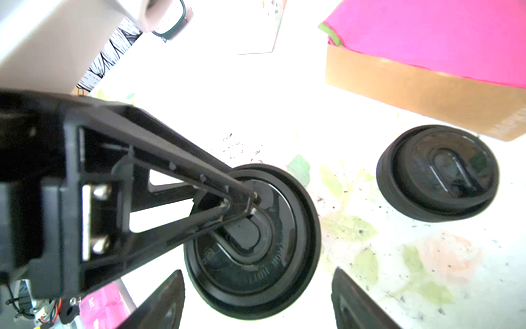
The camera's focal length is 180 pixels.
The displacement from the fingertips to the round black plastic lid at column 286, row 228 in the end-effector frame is 1.5 centimetres right, 1.5 centimetres up and 1.7 centimetres forward.
